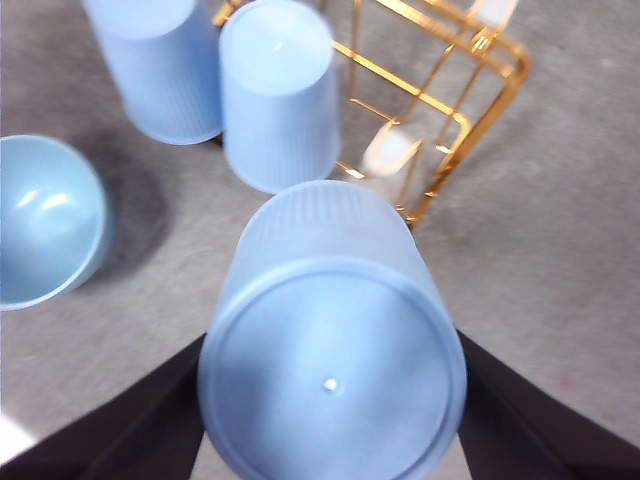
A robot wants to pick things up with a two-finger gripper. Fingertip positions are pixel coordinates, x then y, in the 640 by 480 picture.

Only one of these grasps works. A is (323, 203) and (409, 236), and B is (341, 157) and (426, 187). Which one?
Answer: B

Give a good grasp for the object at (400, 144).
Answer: [[349, 153], [416, 191]]

